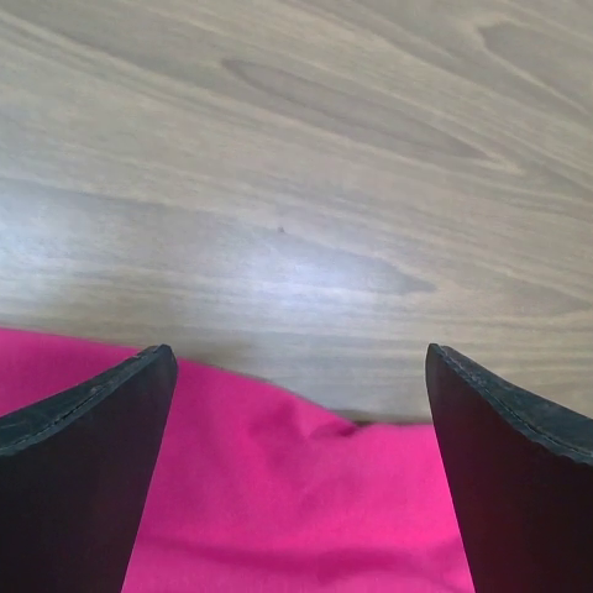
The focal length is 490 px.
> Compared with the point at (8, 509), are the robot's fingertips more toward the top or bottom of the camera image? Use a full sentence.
The robot's fingertips are nearer the top of the camera image than the point at (8, 509).
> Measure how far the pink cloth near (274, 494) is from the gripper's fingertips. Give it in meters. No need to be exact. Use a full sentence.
The Euclidean distance from the gripper fingertips to the pink cloth near (274, 494) is 0.10m.
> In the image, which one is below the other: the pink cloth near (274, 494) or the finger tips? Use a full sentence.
In the image, the pink cloth near (274, 494) is below the finger tips.
